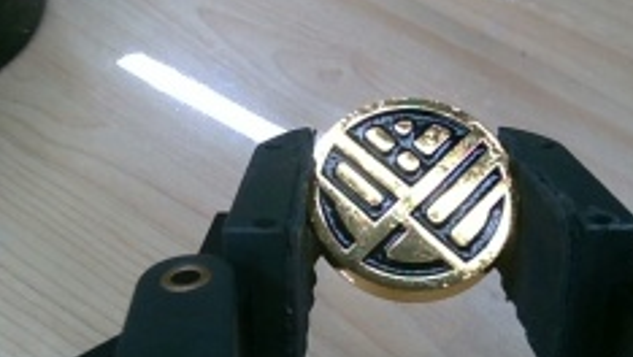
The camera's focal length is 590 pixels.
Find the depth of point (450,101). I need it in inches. 8.6 in from the camera.
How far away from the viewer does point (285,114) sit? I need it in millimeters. Looks like 217 mm.
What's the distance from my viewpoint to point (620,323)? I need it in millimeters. It's 73 mm away.
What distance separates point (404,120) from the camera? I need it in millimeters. Maybe 95 mm.
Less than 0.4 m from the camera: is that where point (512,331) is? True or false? true
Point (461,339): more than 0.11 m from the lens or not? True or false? true
